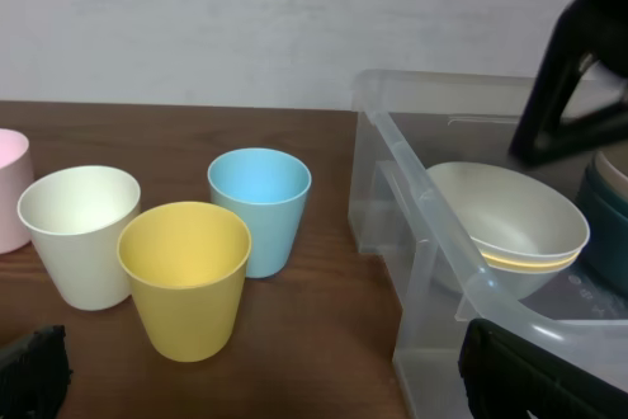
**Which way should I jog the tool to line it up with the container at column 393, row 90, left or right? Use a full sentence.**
The lateral correction needed for the container at column 393, row 90 is to the right.

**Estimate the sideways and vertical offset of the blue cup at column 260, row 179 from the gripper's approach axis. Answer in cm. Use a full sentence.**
The gripper should go 0.4 centimeters to the right and 6.4 centimeters down.

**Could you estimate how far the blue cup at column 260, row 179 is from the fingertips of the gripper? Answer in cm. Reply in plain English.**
Straight-line range from the fingertips to the blue cup at column 260, row 179: 24.9 centimeters.

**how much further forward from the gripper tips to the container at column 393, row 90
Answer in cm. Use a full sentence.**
The along-axis distance from the fingertips to the container at column 393, row 90 works out to 29.2 centimeters.

